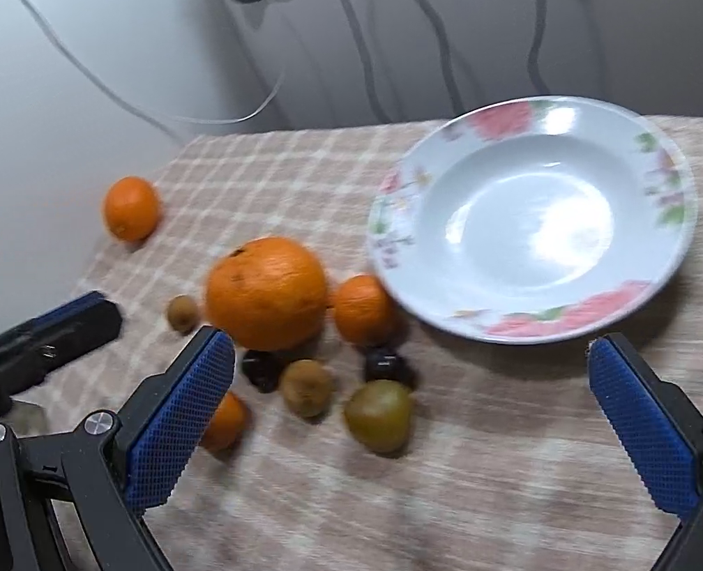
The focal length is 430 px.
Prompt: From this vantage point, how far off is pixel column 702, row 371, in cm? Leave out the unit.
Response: 14.2

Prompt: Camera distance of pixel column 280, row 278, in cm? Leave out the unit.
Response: 21.9

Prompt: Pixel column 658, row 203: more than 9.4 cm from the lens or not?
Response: yes

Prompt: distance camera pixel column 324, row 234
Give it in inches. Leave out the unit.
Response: 12.0

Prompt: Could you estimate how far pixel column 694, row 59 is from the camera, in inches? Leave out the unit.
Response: 11.6

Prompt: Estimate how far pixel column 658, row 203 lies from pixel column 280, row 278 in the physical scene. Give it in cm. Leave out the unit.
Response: 19.9

